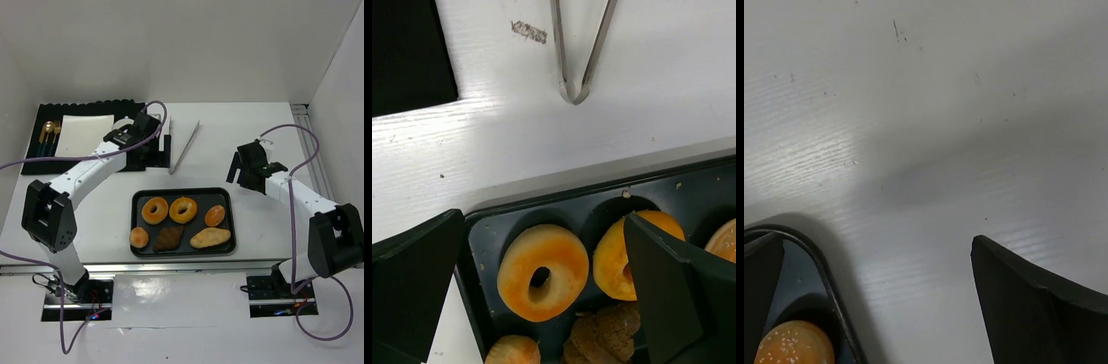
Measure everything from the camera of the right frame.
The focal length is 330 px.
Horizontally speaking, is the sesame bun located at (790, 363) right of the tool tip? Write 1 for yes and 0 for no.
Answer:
0
